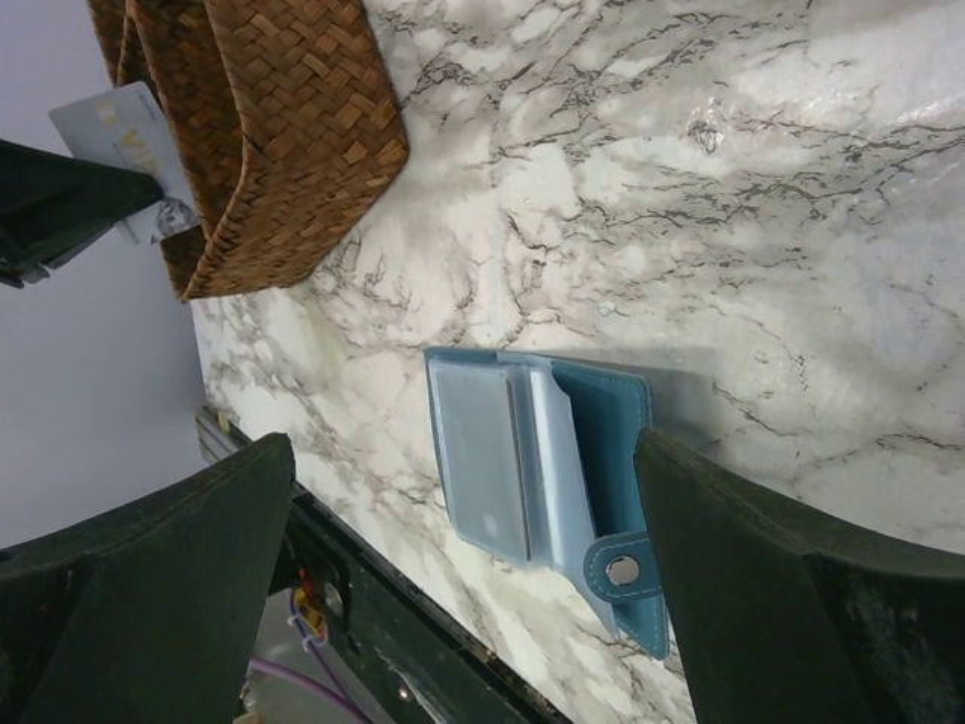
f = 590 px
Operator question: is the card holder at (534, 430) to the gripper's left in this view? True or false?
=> false
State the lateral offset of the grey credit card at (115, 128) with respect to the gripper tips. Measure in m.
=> left 0.202
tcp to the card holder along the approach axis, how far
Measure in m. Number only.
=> 0.062
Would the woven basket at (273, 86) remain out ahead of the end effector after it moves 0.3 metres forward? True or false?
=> false
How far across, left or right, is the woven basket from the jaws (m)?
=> left 0.085
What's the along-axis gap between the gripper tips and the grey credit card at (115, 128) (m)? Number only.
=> 0.235
